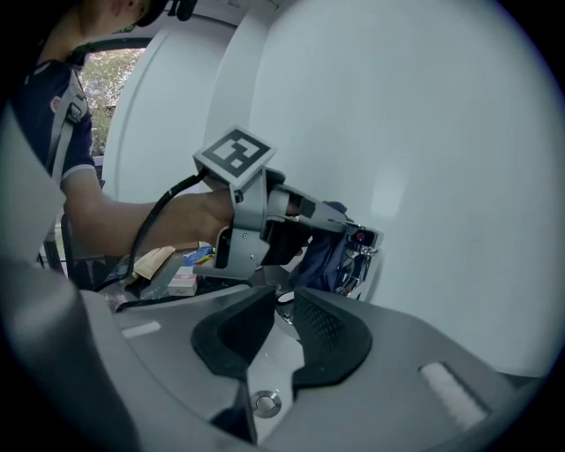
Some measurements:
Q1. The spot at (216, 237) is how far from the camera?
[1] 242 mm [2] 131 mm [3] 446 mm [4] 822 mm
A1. 2

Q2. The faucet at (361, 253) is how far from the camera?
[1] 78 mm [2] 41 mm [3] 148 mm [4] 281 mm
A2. 3

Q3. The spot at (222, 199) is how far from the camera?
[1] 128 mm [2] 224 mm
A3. 1

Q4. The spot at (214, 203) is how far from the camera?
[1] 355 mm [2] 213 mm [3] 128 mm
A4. 3

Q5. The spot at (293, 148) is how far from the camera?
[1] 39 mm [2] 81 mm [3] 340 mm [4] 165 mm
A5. 3

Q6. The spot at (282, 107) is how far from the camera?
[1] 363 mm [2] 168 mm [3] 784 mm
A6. 1

